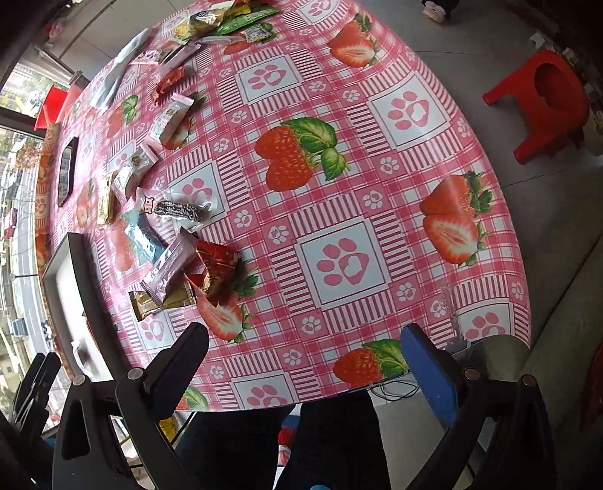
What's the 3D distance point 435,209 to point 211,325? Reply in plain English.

The direct distance between point 435,209 and point 211,325 works out to 26.1 centimeters.

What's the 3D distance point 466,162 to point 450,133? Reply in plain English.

The direct distance between point 466,162 and point 450,133 works out to 3.0 centimeters.

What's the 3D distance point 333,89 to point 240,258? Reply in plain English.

The direct distance between point 333,89 and point 240,258 works out to 21.3 centimeters.

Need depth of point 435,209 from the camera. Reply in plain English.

From the lens, point 435,209 is about 19.5 centimeters away.

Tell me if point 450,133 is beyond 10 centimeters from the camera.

Yes.

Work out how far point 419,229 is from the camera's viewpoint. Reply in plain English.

The range from the camera to point 419,229 is 20.1 centimeters.

